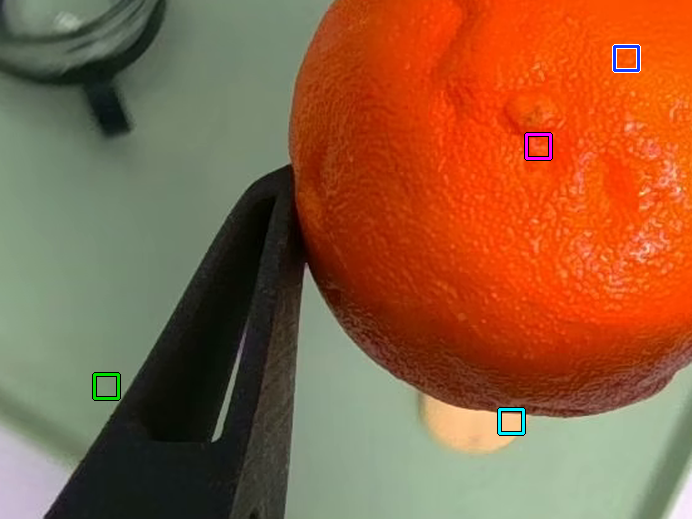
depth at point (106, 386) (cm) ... 29
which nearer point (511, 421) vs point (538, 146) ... point (538, 146)
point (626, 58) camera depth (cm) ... 9
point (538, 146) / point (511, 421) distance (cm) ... 23
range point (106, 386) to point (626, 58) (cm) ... 24
